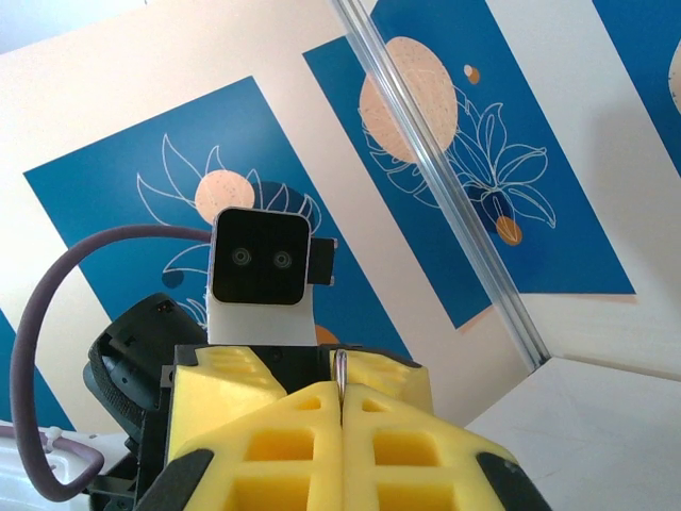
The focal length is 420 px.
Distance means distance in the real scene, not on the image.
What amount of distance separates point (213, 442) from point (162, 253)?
27.34 inches

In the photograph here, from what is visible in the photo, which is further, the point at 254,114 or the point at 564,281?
the point at 254,114

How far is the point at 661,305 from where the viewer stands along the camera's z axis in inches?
22.11

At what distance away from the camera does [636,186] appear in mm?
510

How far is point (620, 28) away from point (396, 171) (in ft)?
1.418

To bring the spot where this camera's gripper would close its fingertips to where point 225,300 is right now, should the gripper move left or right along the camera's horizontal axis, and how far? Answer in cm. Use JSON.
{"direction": "left", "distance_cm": 5.1}

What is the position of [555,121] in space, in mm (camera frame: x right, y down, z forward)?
(296, -182, 564)

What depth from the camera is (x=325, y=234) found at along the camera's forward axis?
30.58 inches

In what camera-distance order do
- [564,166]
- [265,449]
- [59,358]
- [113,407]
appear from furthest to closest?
1. [59,358]
2. [564,166]
3. [113,407]
4. [265,449]

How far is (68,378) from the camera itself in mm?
651

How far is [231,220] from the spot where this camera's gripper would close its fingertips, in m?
0.112

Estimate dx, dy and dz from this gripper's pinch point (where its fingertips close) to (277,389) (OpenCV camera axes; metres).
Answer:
(-0.016, -0.002, 0.005)

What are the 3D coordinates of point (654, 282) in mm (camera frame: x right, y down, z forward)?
(423, 36, 553)

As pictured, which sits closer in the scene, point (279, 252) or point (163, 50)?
point (279, 252)

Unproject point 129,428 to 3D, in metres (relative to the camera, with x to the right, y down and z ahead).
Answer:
(-0.122, 0.101, 0.242)

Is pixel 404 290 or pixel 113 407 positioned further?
pixel 404 290

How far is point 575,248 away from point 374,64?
0.497 meters

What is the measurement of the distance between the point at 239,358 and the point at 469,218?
75.9 centimetres

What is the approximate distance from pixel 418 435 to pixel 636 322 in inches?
27.24

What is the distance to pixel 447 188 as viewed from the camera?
2.696 feet

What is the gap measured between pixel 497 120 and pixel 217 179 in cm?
47.7

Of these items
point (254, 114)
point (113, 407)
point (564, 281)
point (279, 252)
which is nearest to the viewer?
point (279, 252)

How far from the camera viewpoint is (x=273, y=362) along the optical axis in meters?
0.173

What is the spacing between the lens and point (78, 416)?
0.648 meters

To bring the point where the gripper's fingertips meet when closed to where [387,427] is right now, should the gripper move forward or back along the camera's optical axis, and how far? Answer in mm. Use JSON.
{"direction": "back", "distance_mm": 23}

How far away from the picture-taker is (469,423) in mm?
750

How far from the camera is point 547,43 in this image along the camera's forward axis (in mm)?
519
